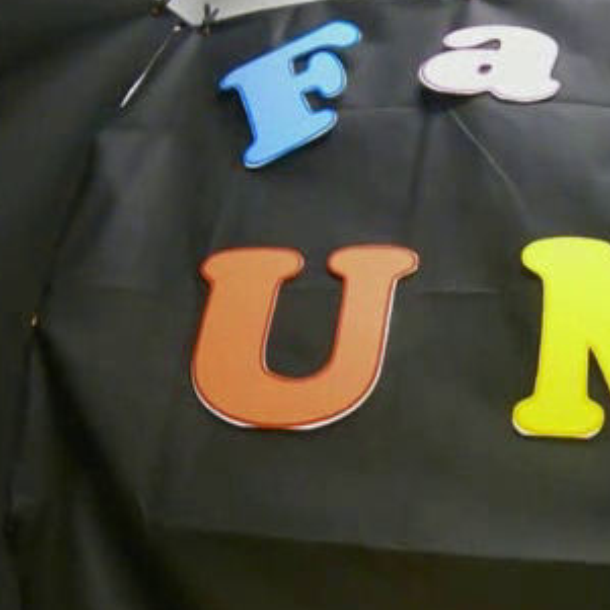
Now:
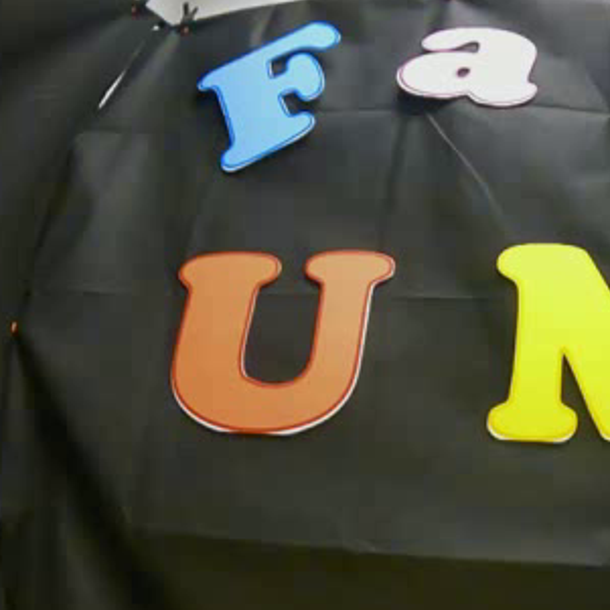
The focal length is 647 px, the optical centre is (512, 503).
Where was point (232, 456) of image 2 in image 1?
[252, 451]
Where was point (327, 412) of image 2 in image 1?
[349, 406]
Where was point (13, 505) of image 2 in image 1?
[30, 499]
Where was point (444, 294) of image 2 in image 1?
[469, 289]
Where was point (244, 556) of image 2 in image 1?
[263, 552]
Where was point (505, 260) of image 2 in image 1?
[530, 254]
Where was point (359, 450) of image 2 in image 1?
[381, 446]
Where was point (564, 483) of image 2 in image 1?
[589, 479]
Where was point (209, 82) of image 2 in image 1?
[231, 80]
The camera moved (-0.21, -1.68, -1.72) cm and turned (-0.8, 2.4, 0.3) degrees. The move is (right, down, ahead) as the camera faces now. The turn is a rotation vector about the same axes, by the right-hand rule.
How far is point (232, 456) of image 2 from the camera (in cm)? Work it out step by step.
In image 1: (252, 451)
Lens distortion: too large to triangulate
Depth ~ 78.4 cm
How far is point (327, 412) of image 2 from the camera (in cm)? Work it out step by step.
In image 1: (349, 406)
Lens distortion: too large to triangulate
Depth ~ 80.3 cm
